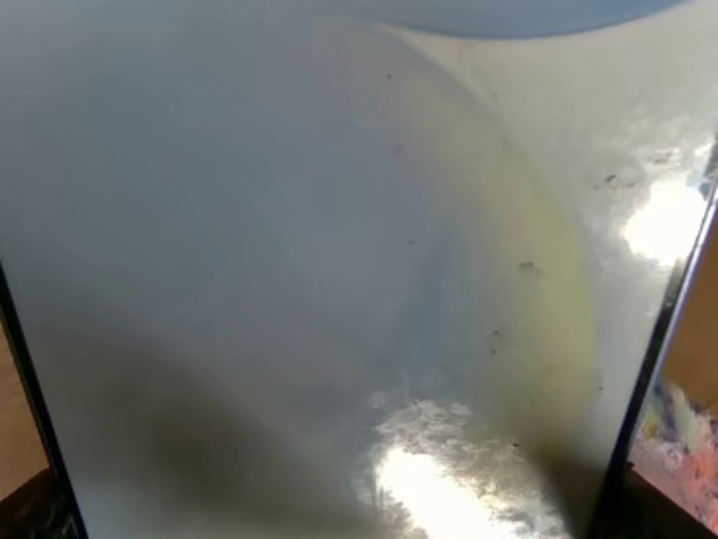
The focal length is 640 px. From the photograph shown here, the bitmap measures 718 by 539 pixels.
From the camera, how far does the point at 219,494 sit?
0.08 m

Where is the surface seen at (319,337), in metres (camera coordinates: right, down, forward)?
(-0.005, 0.008, 0.073)

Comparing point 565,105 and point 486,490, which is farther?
point 486,490

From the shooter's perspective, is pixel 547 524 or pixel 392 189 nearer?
pixel 392 189

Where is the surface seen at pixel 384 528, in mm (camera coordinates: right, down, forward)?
(3, 36, 89)

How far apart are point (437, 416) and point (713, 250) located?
905 mm

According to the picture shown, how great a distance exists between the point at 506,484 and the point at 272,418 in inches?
1.29

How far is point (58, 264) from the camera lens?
66mm

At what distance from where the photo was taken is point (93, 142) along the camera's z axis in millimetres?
60

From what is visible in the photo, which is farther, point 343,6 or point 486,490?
point 486,490

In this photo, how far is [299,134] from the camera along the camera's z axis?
6.1cm

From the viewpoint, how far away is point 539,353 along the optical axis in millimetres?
76

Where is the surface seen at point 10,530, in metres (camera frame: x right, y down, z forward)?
(-0.043, 0.032, 0.075)

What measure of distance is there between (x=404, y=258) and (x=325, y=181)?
0.01 metres

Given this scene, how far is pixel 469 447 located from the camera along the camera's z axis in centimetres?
8.2

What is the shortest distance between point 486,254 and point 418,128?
0.02 m

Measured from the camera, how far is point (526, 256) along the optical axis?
0.228 feet

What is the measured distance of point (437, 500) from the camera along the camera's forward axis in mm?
87

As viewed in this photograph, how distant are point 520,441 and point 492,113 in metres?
0.04

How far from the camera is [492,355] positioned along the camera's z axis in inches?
2.97

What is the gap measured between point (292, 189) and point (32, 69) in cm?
2.6
